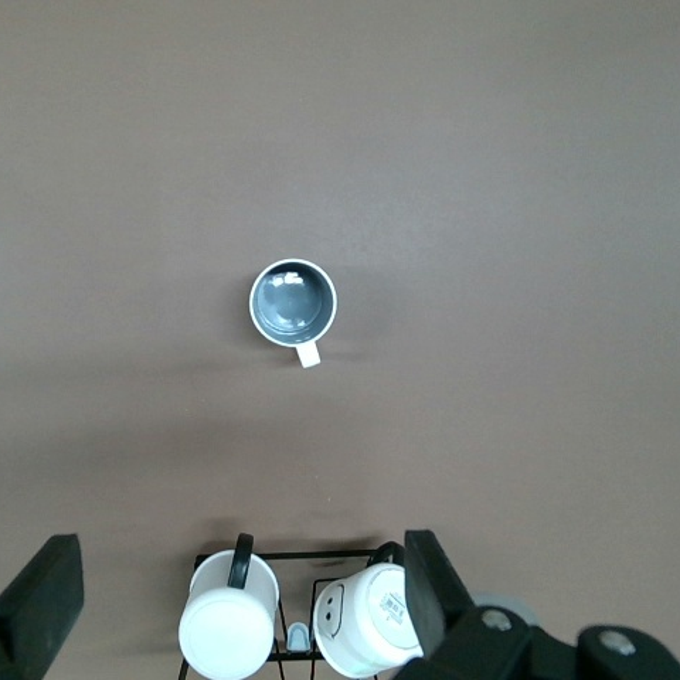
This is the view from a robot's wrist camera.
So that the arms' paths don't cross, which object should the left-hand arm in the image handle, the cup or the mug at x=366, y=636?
the cup
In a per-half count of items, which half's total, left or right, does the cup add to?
left
